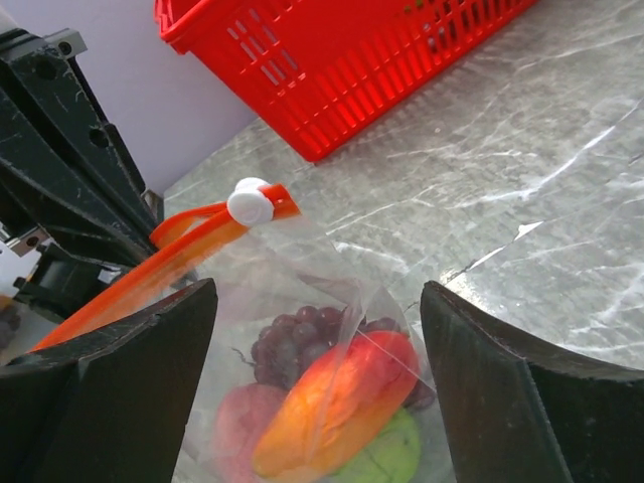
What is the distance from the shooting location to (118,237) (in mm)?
186

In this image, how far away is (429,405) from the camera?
0.29 meters

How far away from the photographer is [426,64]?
0.49 meters

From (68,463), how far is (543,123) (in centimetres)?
44.3

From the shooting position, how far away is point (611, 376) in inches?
2.39

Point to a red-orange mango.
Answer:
[342, 408]

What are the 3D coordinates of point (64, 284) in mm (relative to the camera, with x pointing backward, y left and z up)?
(-481, 325, -55)

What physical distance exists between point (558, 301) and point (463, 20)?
363 millimetres

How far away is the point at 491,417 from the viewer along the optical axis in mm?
83

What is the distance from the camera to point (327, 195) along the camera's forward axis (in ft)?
1.65

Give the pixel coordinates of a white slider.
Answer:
(253, 201)

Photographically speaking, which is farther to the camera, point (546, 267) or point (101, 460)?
point (546, 267)

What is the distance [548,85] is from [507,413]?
0.44 metres

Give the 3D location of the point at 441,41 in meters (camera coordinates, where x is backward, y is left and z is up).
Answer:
(-0.486, -0.138, 0.245)

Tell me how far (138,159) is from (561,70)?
0.68 meters

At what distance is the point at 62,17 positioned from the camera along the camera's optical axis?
0.57 m

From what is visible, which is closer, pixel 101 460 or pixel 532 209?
pixel 101 460

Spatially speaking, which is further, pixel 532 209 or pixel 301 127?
pixel 301 127

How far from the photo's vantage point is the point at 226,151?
28.10 inches
